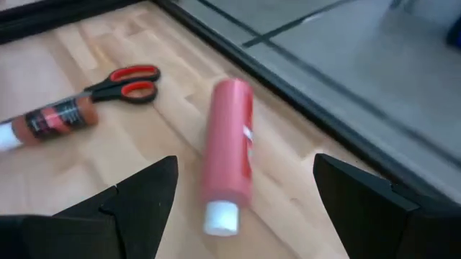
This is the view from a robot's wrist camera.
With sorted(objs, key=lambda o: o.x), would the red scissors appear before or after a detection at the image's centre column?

before

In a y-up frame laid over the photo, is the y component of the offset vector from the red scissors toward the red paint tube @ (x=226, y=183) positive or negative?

negative

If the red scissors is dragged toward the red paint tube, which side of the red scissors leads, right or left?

right

